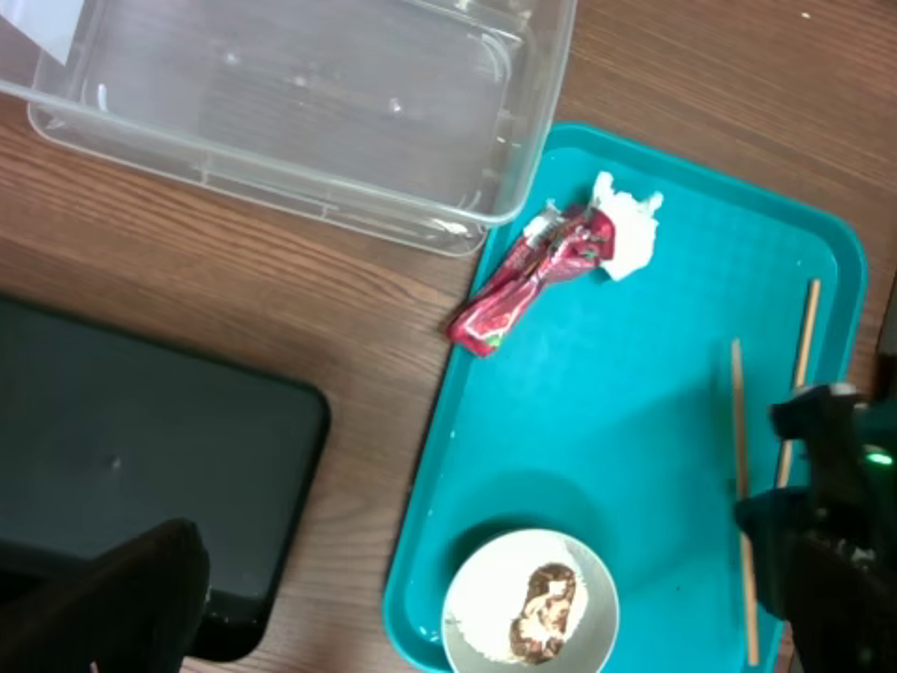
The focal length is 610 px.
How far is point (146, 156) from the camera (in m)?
0.417
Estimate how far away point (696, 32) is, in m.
0.491
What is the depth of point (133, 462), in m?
0.410
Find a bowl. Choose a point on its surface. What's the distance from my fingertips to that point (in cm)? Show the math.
Where the fingertips would meet: at (492, 554), depth: about 9.5 cm
Bowl: at (486, 591), depth: about 42.9 cm
Ahead = object depth - fingertip depth = 42.9 - 9.5 = 33.4 cm
Right of the fingertips: about -0.7 cm
Down from the fingertips: about 14.5 cm
Distance = sqrt(ahead^2 + right^2 + down^2) = sqrt(33.4^2 + (-0.7)^2 + 14.5^2) = 36.4 cm
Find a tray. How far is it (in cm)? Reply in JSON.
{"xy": [582, 436], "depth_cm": 46.1}
